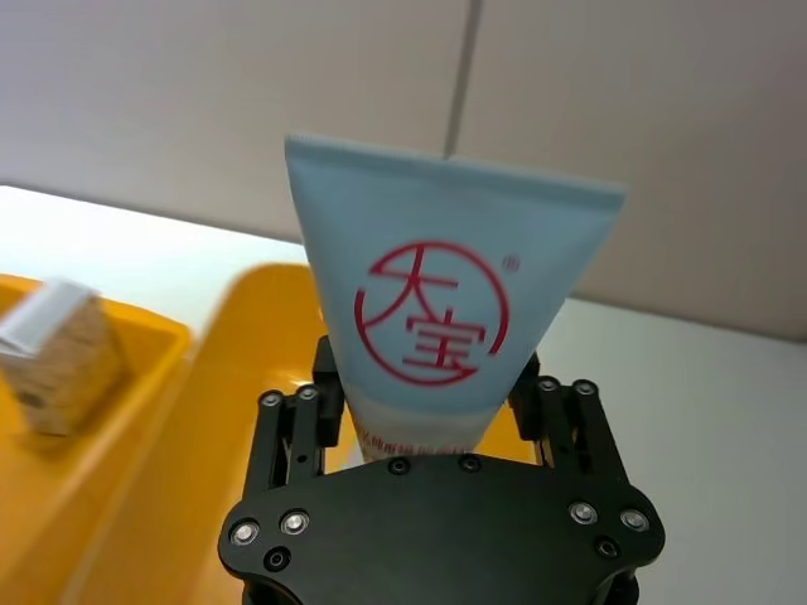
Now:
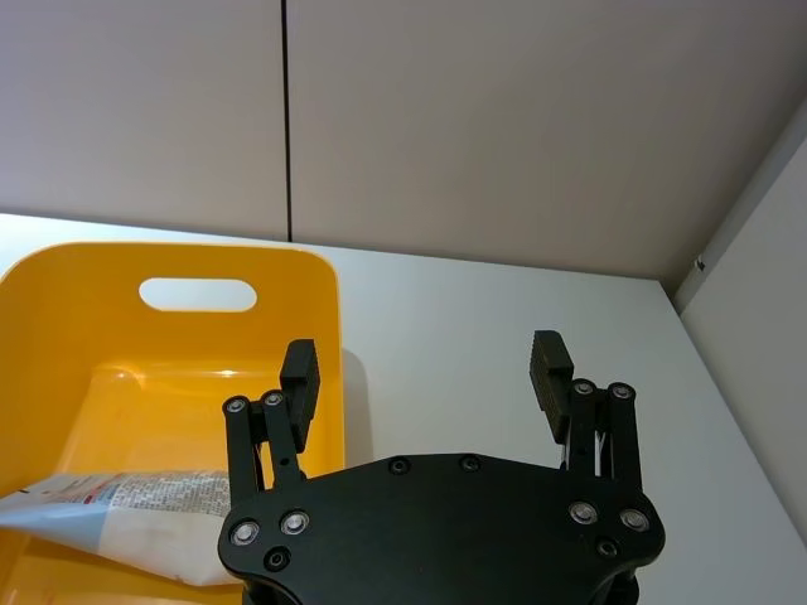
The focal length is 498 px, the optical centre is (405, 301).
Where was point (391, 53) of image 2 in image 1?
[563, 106]
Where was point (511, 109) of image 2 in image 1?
[678, 164]
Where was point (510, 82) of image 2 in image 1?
[682, 138]
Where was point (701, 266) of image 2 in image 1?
out of view
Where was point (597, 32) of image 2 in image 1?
[790, 92]
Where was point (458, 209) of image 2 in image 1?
[602, 257]
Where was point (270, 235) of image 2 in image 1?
hidden
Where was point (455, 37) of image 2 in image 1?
[632, 93]
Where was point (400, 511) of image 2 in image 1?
on the gripper
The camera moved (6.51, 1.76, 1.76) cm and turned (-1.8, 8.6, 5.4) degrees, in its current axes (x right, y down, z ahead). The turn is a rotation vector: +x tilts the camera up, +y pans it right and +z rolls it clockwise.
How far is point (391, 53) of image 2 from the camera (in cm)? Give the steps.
In image 1: (563, 106)
Lens distortion: small
With the camera's turn undone = (563, 106) rotated by (1.8, -8.6, -5.4) degrees = (466, 84)
Disparity in x = 466 − 391 = 75 px
Pixels from centre = 466 − 405 = 61 px
Depth = (focal length × move right − pixels from centre × move ahead) ÷ disparity = (498 × 6.51 − 61 × 1.76) ÷ 75 = (3241.98 − 107.36) ÷ 75 = 3134.62 ÷ 75 = 41.8 cm
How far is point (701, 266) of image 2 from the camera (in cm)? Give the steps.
In image 1: out of view, so can't triangulate
Estimated depth ≈ 54.5 cm
